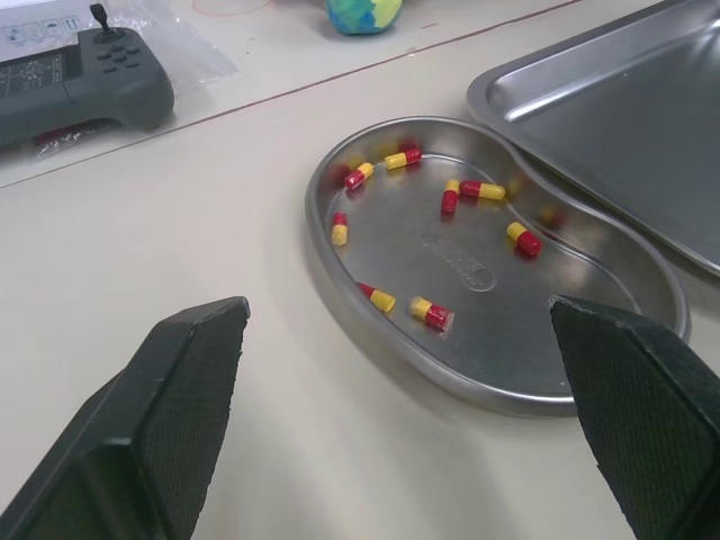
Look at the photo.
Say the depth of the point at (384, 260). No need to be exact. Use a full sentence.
The point at (384, 260) sits 21 cm from the camera.
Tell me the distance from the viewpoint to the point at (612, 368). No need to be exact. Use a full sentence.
The depth of the point at (612, 368) is 8 cm.
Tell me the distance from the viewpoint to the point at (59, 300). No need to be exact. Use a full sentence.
Measured from the camera, the point at (59, 300) is 20 cm away.
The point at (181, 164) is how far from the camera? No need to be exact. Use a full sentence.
Along the camera's viewing axis, the point at (181, 164) is 26 cm out.
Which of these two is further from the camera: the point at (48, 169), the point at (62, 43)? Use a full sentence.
Of the point at (48, 169) and the point at (62, 43), the one sitting further away is the point at (62, 43).
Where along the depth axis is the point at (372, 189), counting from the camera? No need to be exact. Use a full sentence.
The distance from the camera to the point at (372, 189) is 24 cm.
